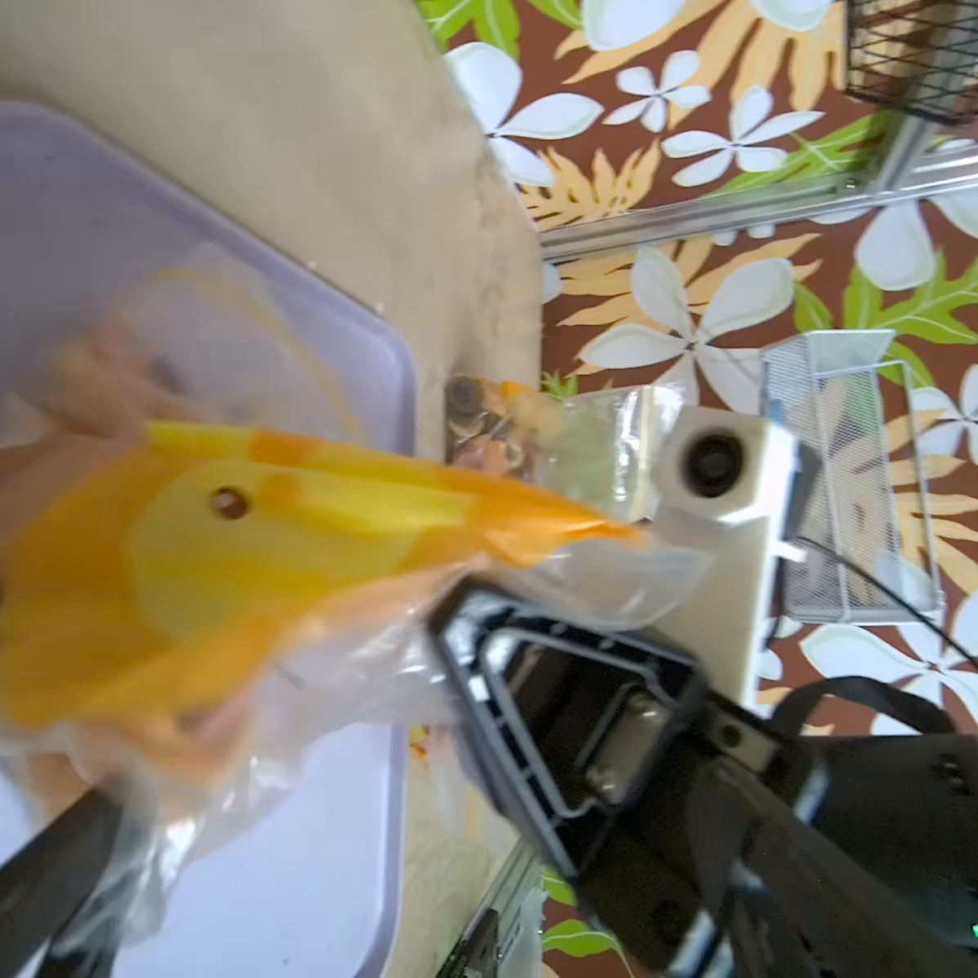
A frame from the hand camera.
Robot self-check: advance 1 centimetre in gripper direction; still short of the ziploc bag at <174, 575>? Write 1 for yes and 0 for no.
1
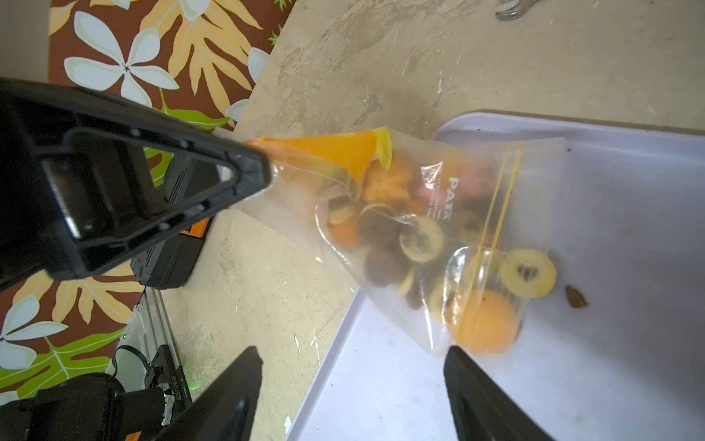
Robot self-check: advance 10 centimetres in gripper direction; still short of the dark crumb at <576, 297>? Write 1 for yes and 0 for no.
0
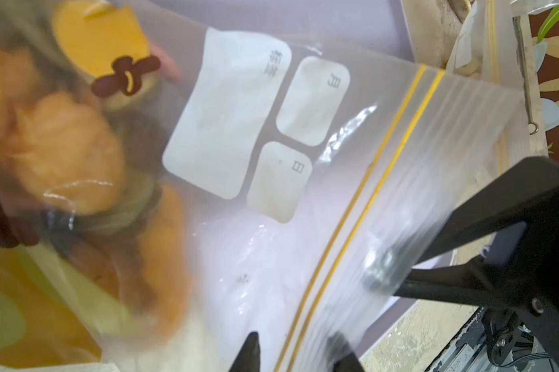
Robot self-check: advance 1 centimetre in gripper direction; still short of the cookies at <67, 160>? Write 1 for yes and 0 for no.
1
